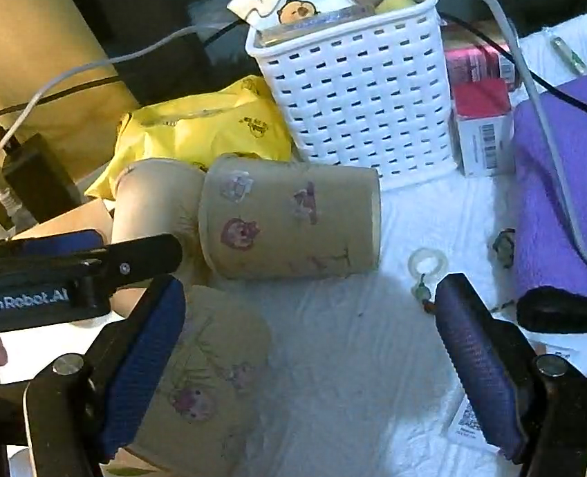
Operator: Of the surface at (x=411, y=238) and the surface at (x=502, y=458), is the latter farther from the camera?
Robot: no
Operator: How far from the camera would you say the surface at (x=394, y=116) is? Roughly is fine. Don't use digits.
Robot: twenty-two centimetres
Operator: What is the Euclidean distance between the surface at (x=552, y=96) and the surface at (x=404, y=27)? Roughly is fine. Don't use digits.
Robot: eleven centimetres
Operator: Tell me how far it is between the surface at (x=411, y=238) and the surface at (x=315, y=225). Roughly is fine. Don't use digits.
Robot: seven centimetres
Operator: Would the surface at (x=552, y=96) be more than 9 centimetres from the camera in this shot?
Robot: yes
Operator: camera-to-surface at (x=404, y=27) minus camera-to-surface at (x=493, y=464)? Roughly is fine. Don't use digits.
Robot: three centimetres
